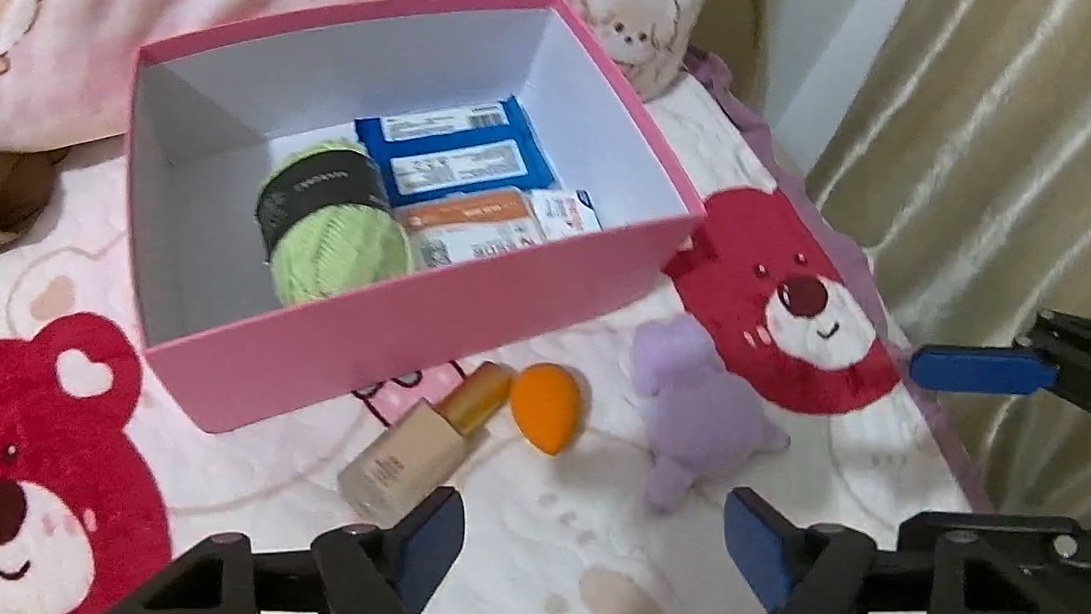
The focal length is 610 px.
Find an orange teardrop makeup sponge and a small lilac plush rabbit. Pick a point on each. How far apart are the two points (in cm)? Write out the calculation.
Orange teardrop makeup sponge: pixel (546, 409), depth ≈ 33.3 cm
Small lilac plush rabbit: pixel (692, 415), depth ≈ 39.3 cm
Difference in the image plane ≈ 9.1 cm
Depth difference = 39.3 - 33.3 = 6.0 cm
Total distance = √(difference in the image plane² + depth difference²) = √(9.1² + 6.0²) = 10.9 cm
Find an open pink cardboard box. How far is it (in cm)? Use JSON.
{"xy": [421, 351], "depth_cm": 31.8}
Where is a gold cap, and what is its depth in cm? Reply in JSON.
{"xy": [476, 398], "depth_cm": 33.4}
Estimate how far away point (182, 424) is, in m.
0.286
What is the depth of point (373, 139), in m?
0.383
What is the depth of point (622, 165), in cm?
37.2
